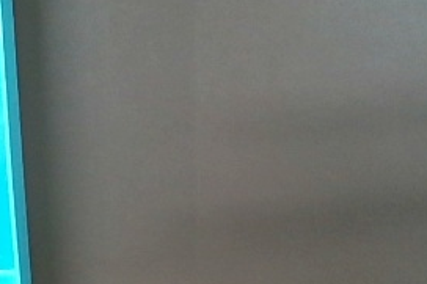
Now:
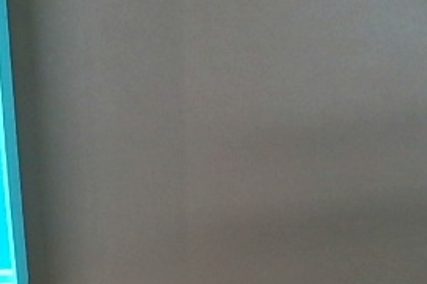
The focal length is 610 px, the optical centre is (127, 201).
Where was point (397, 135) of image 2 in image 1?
[413, 139]
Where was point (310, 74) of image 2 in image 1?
[324, 74]
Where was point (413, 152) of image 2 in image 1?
out of view
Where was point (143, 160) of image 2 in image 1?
[151, 161]
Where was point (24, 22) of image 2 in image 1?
[30, 17]
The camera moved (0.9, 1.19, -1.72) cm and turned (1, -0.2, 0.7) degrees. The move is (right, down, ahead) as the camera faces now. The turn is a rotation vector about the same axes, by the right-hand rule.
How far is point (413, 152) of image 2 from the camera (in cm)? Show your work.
Match in image 1: out of view, so can't triangulate
Estimated depth ≈ 59.7 cm
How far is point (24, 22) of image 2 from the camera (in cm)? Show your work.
Match in image 1: (30, 17)
Lens distortion: small
Corrected for the turn = (30, 17) rotated by (-1, 0.2, -0.7) degrees = (31, 30)
Shift in y = 30 - 22 = 8 px, too small to triangulate
Estimated depth ≈ 57.1 cm
